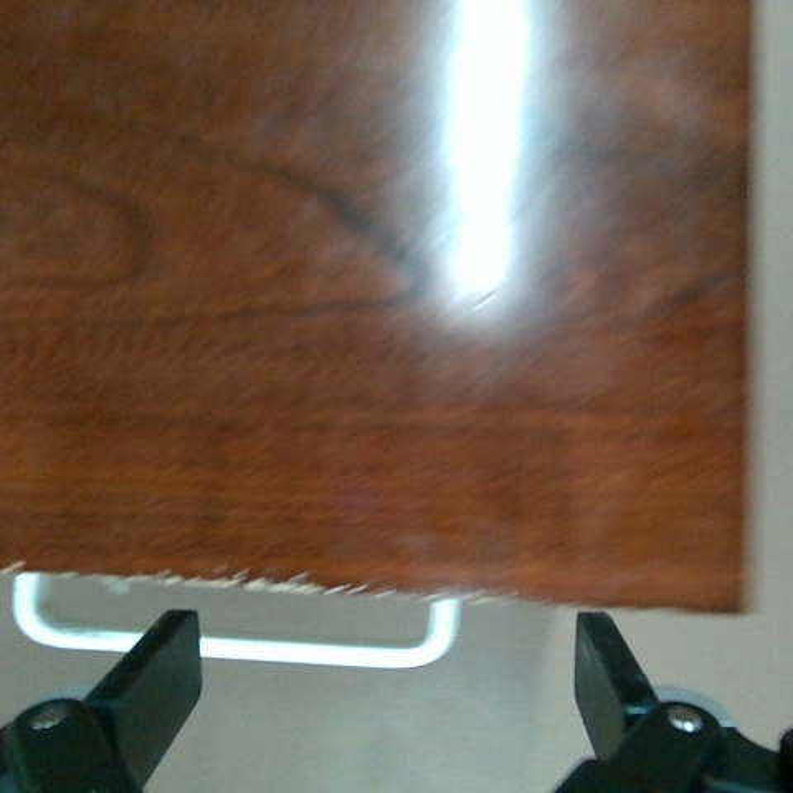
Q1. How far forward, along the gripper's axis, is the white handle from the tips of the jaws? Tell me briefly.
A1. About 20.6 cm, forward only.

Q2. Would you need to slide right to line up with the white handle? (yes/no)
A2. no

